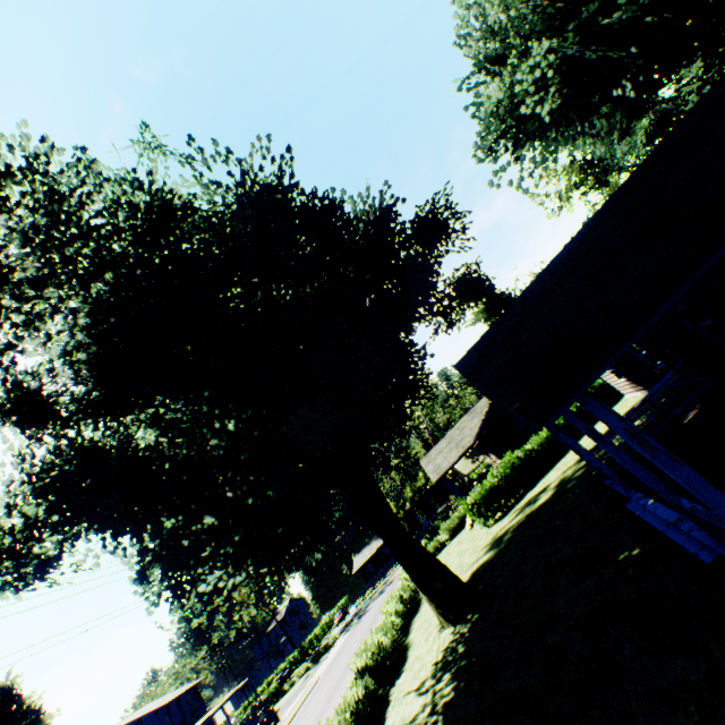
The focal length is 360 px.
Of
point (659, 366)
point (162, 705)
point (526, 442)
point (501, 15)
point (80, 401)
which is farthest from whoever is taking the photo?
point (162, 705)

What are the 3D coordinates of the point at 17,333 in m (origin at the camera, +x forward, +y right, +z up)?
(9.34, -8.88, 0.74)

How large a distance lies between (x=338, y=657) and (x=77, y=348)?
36.4 meters

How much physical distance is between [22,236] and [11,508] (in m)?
7.46

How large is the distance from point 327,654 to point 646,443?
5083 centimetres

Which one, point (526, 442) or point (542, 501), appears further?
point (526, 442)

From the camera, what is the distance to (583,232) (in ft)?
29.8

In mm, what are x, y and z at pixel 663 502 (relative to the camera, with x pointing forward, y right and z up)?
(8641, 7169, -3335)

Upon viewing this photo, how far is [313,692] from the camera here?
1142 inches

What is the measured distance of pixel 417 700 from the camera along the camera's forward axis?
11.4 metres

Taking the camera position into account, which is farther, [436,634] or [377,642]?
[377,642]

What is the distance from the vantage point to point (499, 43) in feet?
58.3

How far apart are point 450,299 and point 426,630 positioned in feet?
57.8

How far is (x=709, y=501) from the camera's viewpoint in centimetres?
405

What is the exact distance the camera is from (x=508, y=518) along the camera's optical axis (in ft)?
71.1

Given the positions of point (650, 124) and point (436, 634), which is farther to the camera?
point (650, 124)

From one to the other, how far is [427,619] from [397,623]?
287 cm

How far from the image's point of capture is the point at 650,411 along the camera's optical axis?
1551cm

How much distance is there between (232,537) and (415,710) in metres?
7.63

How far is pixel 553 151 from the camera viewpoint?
62.3 ft

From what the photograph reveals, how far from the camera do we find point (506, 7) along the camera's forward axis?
17.5 metres

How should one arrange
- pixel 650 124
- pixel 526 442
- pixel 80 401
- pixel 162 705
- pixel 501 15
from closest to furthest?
pixel 80 401 → pixel 501 15 → pixel 650 124 → pixel 526 442 → pixel 162 705

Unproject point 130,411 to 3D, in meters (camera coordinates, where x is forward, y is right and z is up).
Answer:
(10.45, -6.68, -1.42)
